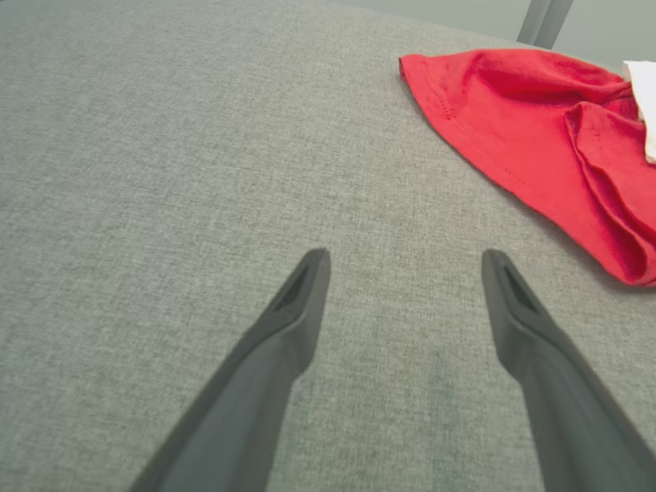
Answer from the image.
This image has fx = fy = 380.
the surface at (421, 255) distance from viewpoint ... 15.6cm
3D dist the surface at (355, 317) to the surface at (75, 54) ... 24.1cm
the surface at (451, 226) depth ... 16.6cm
